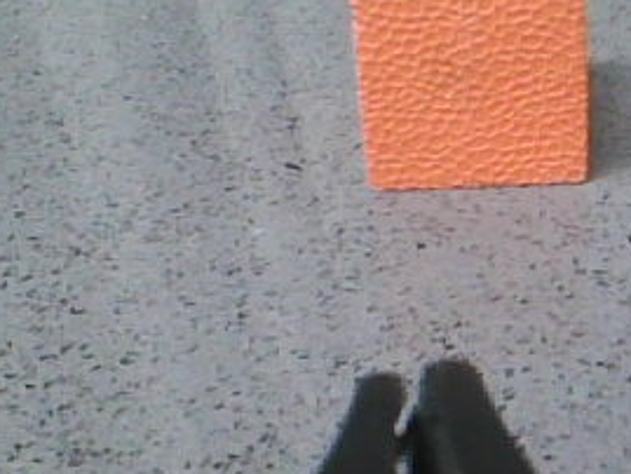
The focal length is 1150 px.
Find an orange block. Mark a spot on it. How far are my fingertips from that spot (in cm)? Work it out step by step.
Where the fingertips would meet: at (441, 456), depth ≈ 11.7 cm
Orange block: at (467, 73), depth ≈ 29.6 cm
Ahead = object depth − fingertip depth = 29.6 − 11.7 = 17.9 cm
Right of the fingertips ≈ 1.1 cm
Down from the fingertips ≈ -4.9 cm
Total distance = √(ahead² + right² + down²) = √(17.9² + 1.1² + (-4.9)²) = 18.6 cm
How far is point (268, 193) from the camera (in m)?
0.317
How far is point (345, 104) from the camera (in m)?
0.365
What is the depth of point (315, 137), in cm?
34.5
